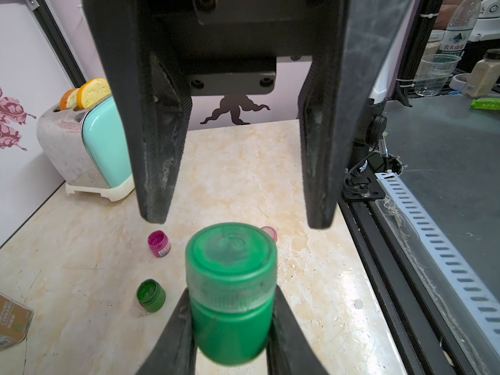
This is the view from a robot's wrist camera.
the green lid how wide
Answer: Approx. 30 millimetres
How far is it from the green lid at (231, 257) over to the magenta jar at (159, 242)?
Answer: Approx. 336 millimetres
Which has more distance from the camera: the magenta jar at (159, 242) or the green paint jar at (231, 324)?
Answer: The magenta jar
